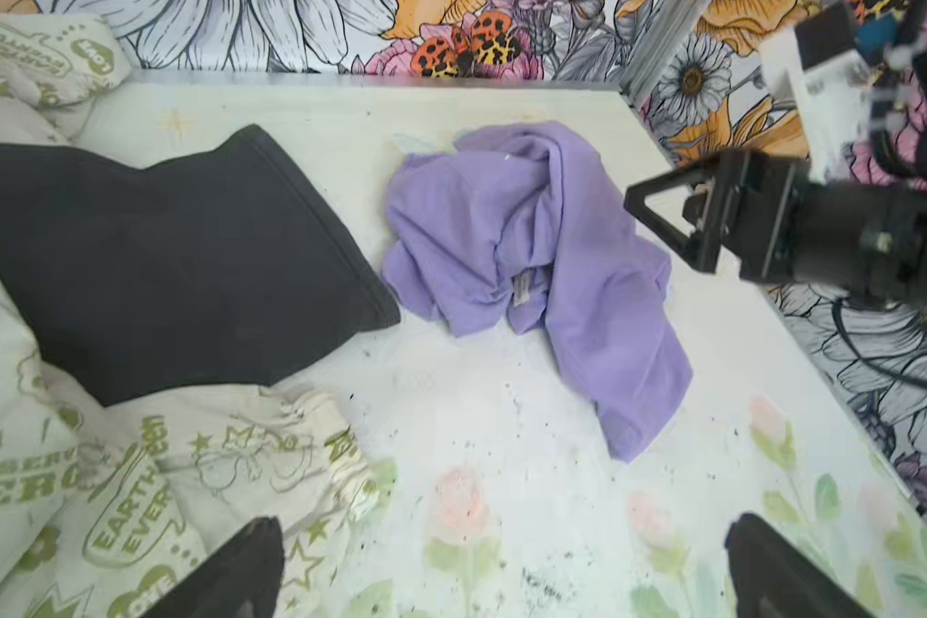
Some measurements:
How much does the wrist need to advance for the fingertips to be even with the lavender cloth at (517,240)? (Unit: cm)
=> 30.2 cm from the fingertips.
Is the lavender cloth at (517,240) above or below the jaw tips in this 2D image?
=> The lavender cloth at (517,240) appears above the jaw tips in the 2D image.
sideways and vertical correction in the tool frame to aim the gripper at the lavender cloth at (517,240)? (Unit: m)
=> Move the gripper 0.012 m to the right and 0.056 m down.
